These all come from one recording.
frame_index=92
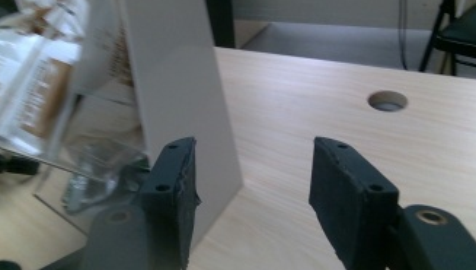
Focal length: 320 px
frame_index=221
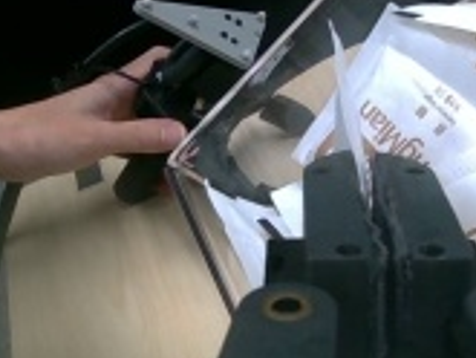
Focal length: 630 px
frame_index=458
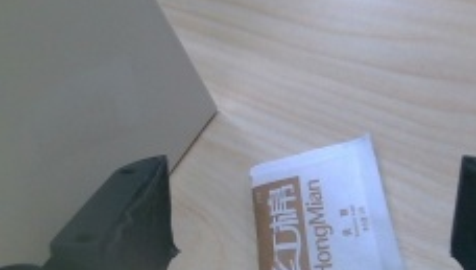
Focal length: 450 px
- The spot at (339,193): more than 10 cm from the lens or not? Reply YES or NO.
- YES
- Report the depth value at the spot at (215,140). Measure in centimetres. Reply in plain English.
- The camera is 20.2 cm from the spot at (215,140).
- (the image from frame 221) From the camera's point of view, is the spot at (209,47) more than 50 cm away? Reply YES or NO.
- NO
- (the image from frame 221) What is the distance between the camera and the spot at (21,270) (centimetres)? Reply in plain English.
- Around 46.9 cm.
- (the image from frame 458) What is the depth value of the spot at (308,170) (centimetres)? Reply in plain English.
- It's roughly 17.4 cm from the lens.
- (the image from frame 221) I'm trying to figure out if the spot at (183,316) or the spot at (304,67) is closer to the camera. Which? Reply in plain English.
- The spot at (304,67), by the look of it.
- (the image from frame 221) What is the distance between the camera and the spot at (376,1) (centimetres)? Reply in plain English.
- Maybe 16.6 cm.
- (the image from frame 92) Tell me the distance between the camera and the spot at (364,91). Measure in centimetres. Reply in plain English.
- 45.9 cm.
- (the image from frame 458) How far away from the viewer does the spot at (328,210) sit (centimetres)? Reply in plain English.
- Depth: 16.2 cm.
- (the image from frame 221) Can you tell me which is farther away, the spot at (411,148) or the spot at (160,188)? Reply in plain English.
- Probably the spot at (160,188).
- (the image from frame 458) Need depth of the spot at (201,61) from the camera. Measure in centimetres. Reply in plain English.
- Its depth is about 23.6 cm.
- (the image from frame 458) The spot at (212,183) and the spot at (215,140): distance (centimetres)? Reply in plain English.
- Roughly 2.1 cm in a straight line.
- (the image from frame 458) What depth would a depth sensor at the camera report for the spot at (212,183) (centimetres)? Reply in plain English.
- 18.9 cm or so.
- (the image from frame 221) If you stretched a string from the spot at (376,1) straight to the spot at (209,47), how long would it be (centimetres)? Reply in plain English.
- Around 21.2 cm.
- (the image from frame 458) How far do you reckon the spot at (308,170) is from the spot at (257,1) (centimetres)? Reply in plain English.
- Roughly 11.6 cm.
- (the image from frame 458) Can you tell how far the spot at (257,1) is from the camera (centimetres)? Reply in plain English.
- I'd estimate 25.0 cm.
